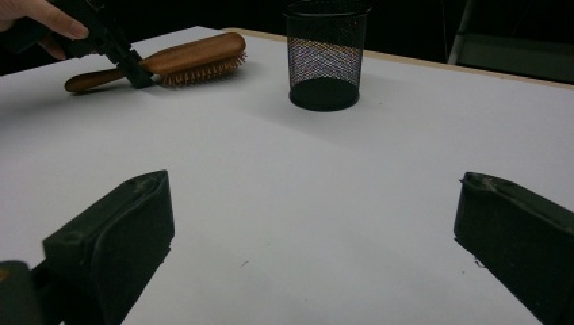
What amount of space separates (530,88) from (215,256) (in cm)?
39.5

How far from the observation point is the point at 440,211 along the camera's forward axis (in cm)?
20.1

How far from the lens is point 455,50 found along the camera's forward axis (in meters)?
1.460

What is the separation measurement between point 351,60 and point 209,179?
7.14 inches

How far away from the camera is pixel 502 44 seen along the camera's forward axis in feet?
4.474

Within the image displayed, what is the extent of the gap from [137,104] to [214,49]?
119mm

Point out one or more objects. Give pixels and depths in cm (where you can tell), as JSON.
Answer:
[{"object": "hairbrush", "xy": [192, 57], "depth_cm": 37.8}, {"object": "black mesh cup", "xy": [326, 54]}]

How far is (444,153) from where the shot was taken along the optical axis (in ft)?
0.831

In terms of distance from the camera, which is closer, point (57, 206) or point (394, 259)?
point (394, 259)

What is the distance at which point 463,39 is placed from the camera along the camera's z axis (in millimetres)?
1432

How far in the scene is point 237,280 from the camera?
0.168 meters

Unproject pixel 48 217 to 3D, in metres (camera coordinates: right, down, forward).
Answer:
(-0.174, 0.040, 0.213)

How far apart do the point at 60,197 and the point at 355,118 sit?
0.892 ft

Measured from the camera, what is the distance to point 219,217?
0.678 feet

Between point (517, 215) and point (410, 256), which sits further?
point (410, 256)

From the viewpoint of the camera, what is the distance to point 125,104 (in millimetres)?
356

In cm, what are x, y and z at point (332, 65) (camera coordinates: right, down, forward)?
(4.5, -9.5, 29.1)

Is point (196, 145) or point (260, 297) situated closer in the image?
point (260, 297)
